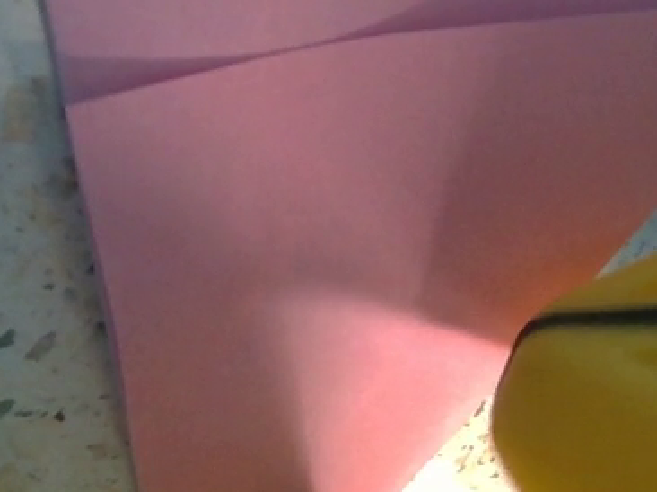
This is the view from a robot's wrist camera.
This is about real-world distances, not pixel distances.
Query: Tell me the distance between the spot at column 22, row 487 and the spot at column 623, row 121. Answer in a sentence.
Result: Measured in 3D, the distance from the spot at column 22, row 487 to the spot at column 623, row 121 is 3.4 inches.
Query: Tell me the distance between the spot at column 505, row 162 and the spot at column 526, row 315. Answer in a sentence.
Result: Measured in 3D, the distance from the spot at column 505, row 162 to the spot at column 526, row 315 is 1.0 inches.
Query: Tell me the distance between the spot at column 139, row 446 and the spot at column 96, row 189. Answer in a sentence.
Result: Measured in 3D, the distance from the spot at column 139, row 446 to the spot at column 96, row 189 is 1.1 inches.
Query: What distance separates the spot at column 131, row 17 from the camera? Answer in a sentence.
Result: The estimated depth of the spot at column 131, row 17 from the camera is 2.2 inches.
